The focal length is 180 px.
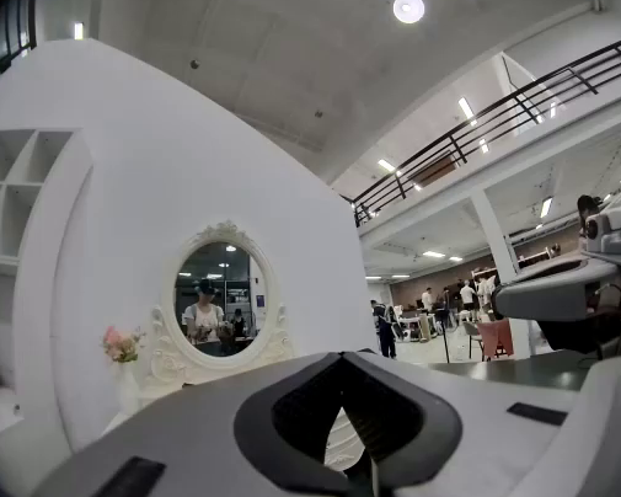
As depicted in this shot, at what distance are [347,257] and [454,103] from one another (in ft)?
16.72

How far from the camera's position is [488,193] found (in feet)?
6.83

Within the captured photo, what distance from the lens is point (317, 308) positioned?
1095mm

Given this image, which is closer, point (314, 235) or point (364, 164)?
point (314, 235)

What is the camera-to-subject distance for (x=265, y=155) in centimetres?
127.2

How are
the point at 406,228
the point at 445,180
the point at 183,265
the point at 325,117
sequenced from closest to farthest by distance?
the point at 183,265 < the point at 445,180 < the point at 406,228 < the point at 325,117

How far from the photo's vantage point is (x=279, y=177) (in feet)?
4.20

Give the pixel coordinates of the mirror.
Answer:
(223, 300)

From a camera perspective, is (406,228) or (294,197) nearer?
(294,197)

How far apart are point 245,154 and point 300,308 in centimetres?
105.1

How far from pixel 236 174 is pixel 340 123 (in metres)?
4.08

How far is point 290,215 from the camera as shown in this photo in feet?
3.98

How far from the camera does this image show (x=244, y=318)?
86.1 cm

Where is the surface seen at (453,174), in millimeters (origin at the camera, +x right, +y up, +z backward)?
(2295, 1277, -2406)

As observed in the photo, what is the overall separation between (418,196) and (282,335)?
3.18 metres

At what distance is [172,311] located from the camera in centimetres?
68.3

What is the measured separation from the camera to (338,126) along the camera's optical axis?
408.1cm

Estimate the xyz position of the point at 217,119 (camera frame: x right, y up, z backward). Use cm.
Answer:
(-67.7, 89.4, -112.7)
